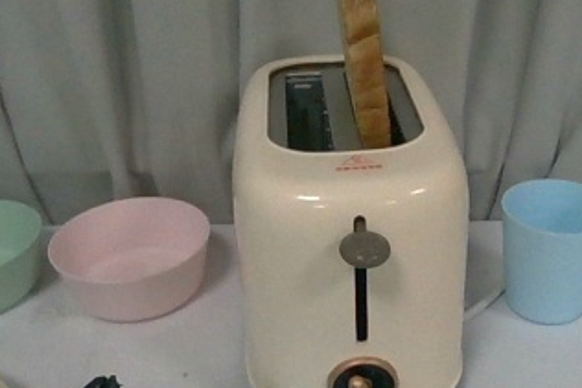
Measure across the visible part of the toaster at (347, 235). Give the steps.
Physical size ≈ 12.1 cm
Edges: (236, 235), (466, 235)
Size in pixels = 466 - 236 = 230 px
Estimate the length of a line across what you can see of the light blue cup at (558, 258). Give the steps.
Physical size ≈ 10.1 cm
Edges: (558, 181), (558, 322)
Size in pixels = 322 - 181 = 141 px
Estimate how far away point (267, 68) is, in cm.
51.2
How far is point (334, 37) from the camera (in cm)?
52.5
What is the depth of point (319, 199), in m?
0.362
